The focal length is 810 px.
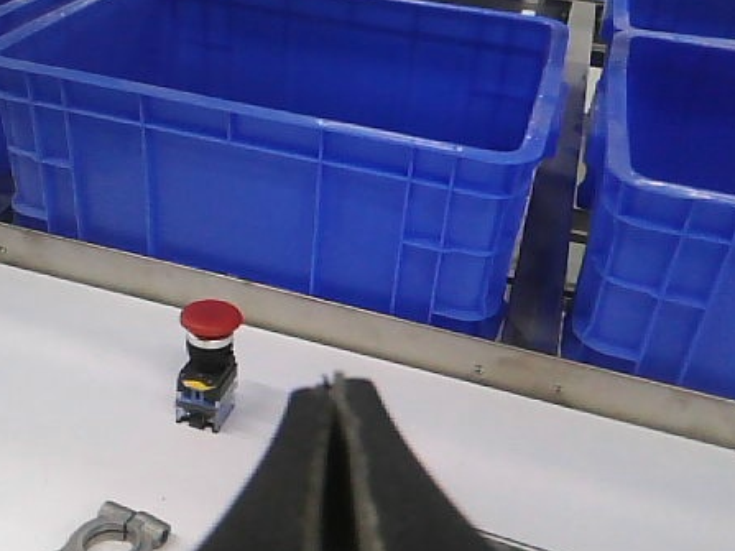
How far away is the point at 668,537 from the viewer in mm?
497

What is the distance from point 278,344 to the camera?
2.044 feet

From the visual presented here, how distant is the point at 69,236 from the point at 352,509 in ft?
2.075

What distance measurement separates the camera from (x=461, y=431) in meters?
0.558

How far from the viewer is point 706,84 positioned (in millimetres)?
770

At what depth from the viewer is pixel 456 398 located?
59.0cm

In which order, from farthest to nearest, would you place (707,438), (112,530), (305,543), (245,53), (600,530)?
(245,53), (707,438), (600,530), (112,530), (305,543)

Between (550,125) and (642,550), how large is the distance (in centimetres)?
27.4

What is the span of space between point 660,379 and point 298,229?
0.277 m

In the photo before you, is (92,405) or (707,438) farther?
(707,438)

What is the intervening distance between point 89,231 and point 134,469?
25.0 centimetres

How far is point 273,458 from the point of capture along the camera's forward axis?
93mm

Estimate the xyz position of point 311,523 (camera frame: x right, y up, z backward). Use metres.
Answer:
(-0.005, -0.024, -0.080)

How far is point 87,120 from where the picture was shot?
1.946ft

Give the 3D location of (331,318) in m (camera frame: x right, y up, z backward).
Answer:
(-0.028, -0.033, -0.622)

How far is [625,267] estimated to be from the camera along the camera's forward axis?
1.805 feet

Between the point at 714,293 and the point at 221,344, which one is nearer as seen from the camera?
the point at 221,344

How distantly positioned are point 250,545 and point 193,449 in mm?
447

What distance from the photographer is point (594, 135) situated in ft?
2.025

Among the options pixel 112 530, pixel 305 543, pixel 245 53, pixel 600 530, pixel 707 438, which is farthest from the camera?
pixel 245 53

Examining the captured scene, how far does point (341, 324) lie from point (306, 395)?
513 millimetres

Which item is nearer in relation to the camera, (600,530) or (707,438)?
(600,530)

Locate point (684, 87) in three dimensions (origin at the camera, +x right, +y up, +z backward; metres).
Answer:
(0.297, 0.177, -0.776)
